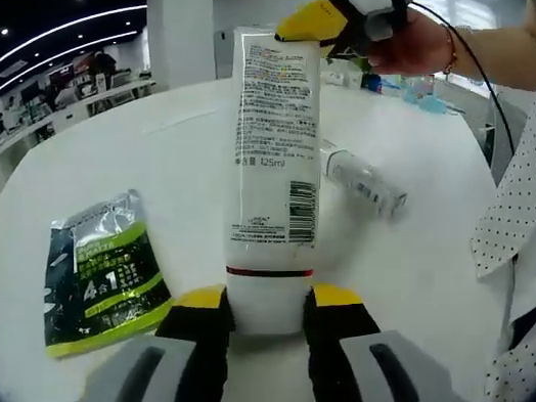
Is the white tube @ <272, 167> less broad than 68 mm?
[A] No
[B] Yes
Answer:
B
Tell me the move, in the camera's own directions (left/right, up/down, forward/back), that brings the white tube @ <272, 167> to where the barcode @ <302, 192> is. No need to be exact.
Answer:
14 mm to the right; 12 mm down; 0 mm forward
